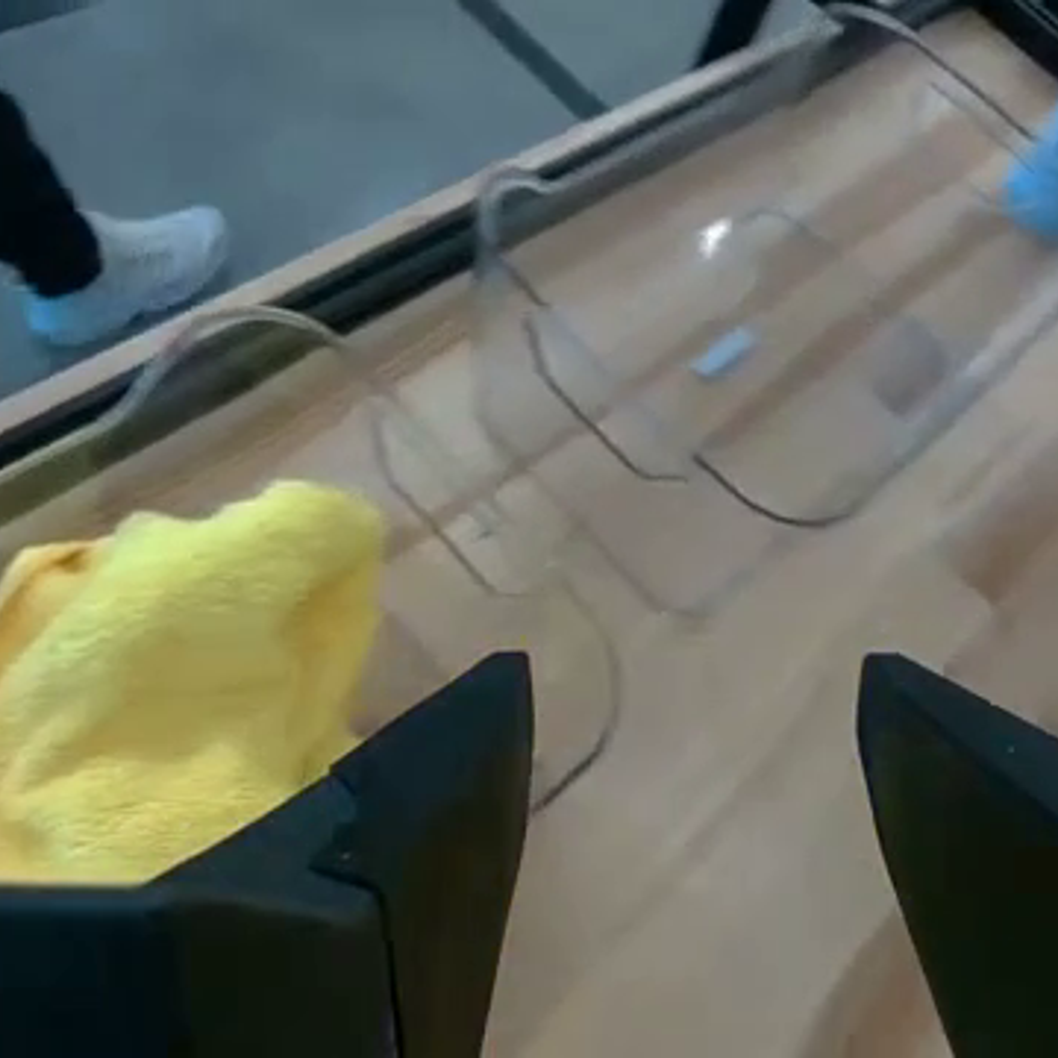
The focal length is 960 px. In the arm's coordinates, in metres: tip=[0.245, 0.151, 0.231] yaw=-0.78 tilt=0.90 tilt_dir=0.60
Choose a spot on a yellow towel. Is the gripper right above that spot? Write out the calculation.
Yellow towel: pixel (116, 706)
Spot straight below the gripper: (485, 956)
Error right in the image ≈ -0.111 m
Error up in the image ≈ 0.052 m
Image right, in the arm's axes = (cos(yaw), sin(yaw)) = (cos(-0.78), sin(-0.78)) = (0.711, -0.703)
Image up, in the arm's axes = (-sin(yaw), cos(yaw)) = (0.703, 0.711)
Move = error right × image right + error up × image up = -0.111 × (0.711, -0.703) + 0.052 × (0.703, 0.711) = (-0.042, 0.115) m
New position = tip + move = (0.245, 0.151) + (-0.042, 0.115) = (0.203, 0.266) m
Distance to move = √((-0.042)² + 0.115²) = 0.122 m
Lined up (within 0.02 m)? 0.122 ≥ 0.02, so no
